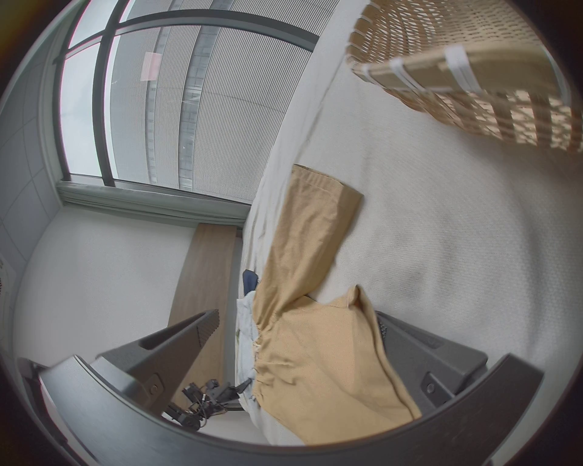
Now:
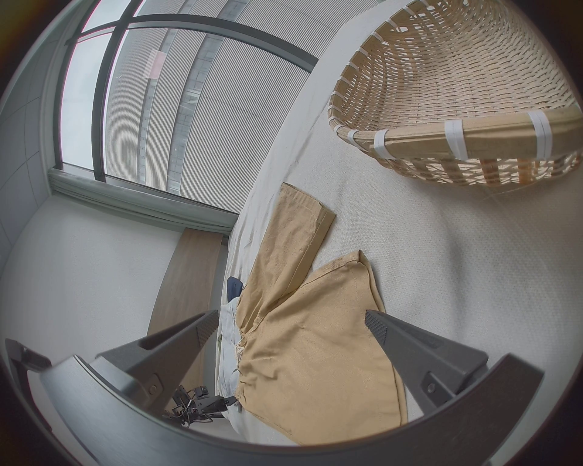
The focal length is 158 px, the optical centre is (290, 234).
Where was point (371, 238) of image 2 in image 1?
[415, 222]
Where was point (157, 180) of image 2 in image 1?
[169, 179]
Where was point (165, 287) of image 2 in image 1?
[182, 283]
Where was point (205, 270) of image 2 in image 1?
[221, 264]
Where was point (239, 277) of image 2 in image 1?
[254, 269]
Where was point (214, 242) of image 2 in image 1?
[228, 235]
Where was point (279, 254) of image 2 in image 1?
[294, 245]
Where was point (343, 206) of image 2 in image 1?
[371, 183]
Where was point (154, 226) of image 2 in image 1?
[168, 224]
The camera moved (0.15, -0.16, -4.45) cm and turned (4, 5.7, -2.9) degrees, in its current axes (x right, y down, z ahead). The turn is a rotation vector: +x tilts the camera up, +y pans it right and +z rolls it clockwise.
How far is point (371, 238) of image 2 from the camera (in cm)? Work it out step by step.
Same point in image 1: (415, 222)
Lens distortion: too large to triangulate
Depth ≈ 16.0 cm
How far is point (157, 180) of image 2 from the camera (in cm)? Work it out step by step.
Same point in image 1: (169, 179)
Lens distortion: too large to triangulate
Depth ≈ 113.3 cm
